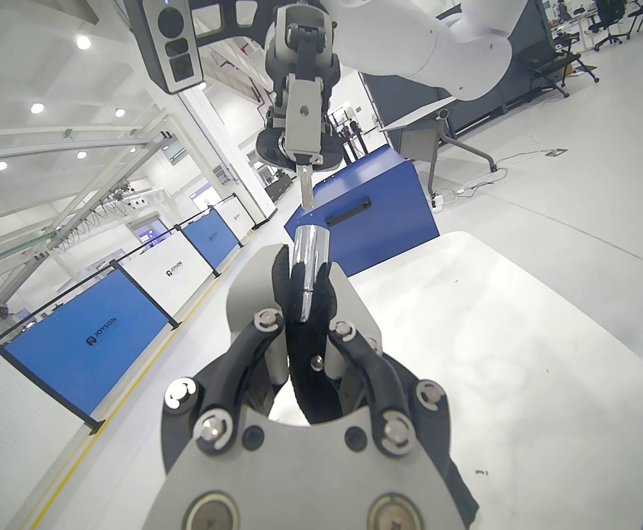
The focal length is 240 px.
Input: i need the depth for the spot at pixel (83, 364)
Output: 2.4 m.
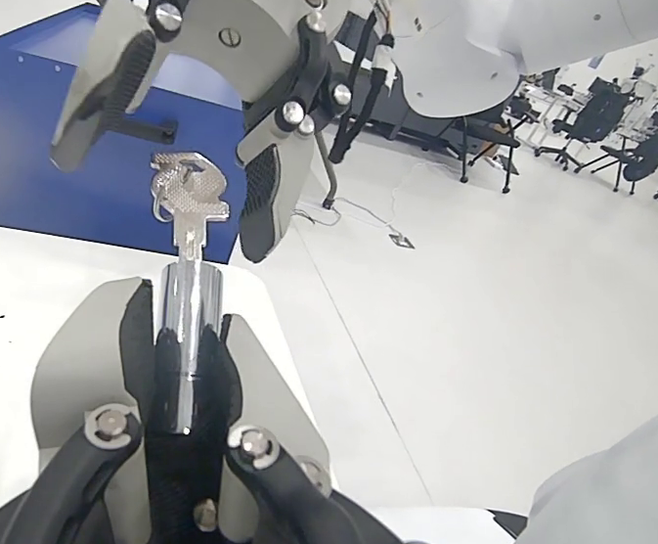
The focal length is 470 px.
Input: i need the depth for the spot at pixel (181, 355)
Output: 0.1 m.
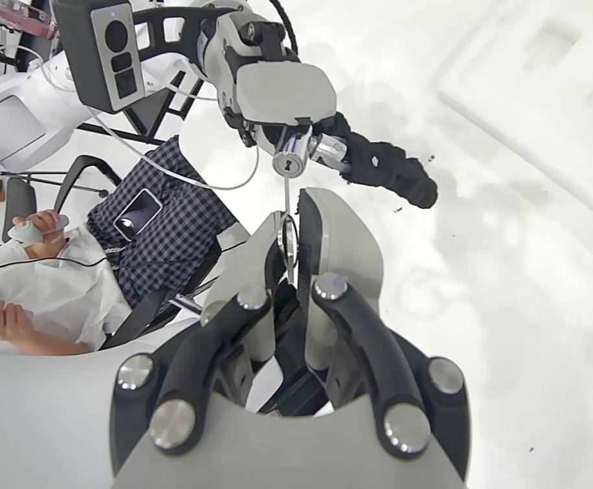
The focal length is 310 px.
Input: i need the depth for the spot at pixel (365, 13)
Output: 0.4 m.
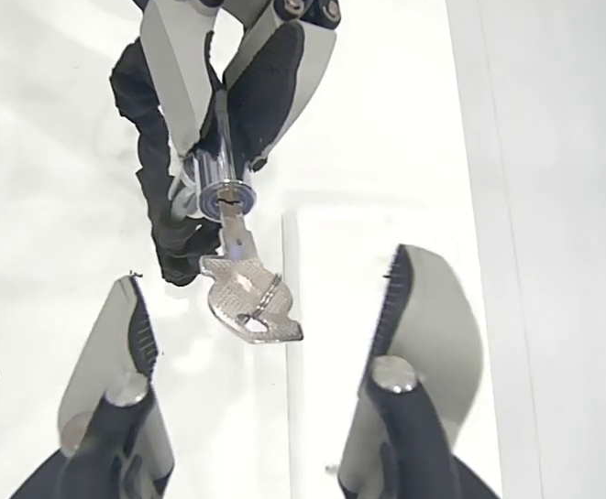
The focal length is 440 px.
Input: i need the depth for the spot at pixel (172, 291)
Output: 0.4 m.
